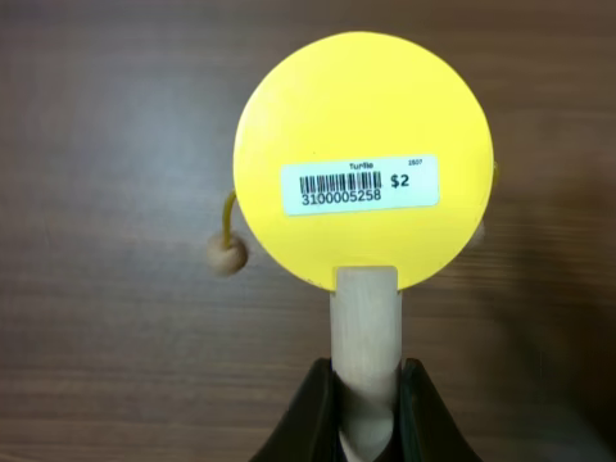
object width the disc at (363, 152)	53 millimeters.
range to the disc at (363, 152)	85 millimeters.
